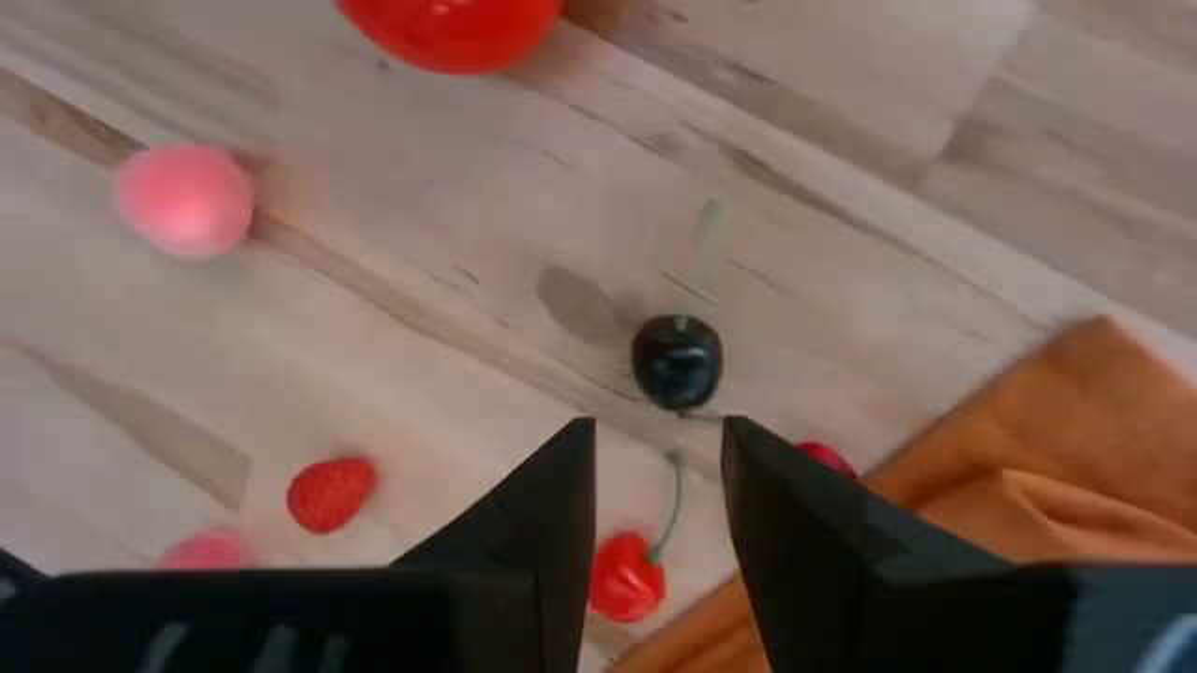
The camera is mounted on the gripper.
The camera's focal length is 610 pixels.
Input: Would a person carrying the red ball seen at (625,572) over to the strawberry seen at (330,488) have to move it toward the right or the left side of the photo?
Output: Left
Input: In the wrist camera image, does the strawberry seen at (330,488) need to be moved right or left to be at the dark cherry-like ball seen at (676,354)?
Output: Right
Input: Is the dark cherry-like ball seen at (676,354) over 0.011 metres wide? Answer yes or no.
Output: Yes
